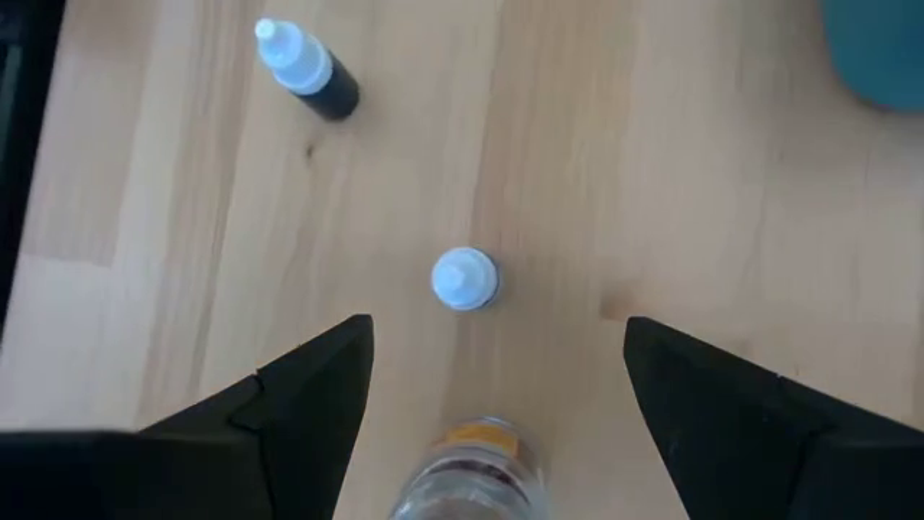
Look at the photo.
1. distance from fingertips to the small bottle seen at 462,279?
Roughly 21 mm.
